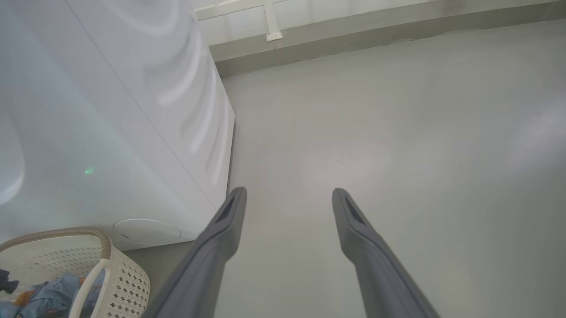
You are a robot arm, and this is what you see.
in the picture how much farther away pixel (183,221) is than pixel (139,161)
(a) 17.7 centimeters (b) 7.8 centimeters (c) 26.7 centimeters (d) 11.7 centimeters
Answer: d
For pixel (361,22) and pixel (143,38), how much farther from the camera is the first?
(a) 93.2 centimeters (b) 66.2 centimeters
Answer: b
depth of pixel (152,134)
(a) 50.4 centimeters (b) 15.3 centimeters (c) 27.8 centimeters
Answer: c
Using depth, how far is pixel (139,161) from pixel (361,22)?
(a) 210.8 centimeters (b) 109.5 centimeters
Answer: b
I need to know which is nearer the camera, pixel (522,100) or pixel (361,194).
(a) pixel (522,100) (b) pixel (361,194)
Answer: b
